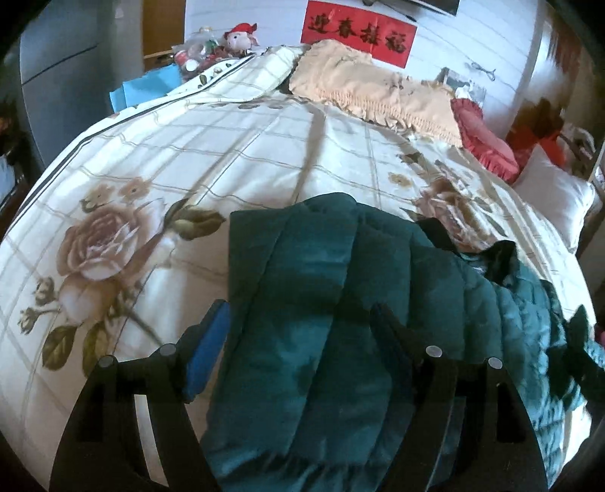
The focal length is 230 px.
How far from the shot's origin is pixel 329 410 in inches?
4.09

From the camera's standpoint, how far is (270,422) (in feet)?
0.320

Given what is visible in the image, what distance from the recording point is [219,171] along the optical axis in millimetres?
282

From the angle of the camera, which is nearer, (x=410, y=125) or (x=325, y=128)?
(x=325, y=128)

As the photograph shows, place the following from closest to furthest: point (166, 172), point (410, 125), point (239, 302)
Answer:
1. point (239, 302)
2. point (166, 172)
3. point (410, 125)

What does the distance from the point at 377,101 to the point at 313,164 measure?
549 mm

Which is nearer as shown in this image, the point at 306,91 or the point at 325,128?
the point at 325,128

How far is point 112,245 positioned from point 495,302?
381 millimetres

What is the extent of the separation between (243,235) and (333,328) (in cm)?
9.0

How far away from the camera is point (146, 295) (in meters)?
0.167

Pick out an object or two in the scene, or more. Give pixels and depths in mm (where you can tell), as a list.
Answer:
- floral bedspread (189, 170): 284 mm
- dark green quilted jacket (340, 302): 138 mm
- plush toy (239, 36)
- white pillow (556, 193)
- red banner (359, 33)
- red pillow (484, 132): 611 mm

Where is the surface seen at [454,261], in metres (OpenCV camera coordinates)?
(0.129, 0.011, 0.163)

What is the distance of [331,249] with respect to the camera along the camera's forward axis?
15.9 cm

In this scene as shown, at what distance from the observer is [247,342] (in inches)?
4.83

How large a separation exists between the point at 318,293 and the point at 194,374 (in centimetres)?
8.9

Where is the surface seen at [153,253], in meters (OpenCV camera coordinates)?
(-0.137, 0.005, 0.188)

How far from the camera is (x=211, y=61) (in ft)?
1.977

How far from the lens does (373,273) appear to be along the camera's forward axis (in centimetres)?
15.1
